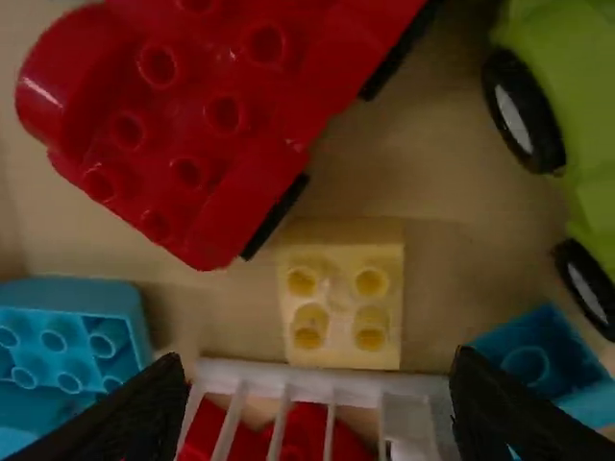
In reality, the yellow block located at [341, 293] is 3 centimetres wide.
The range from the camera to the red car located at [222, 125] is 8 centimetres.
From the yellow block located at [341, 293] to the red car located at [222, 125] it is 5 centimetres.
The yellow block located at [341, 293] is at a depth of 9 centimetres.
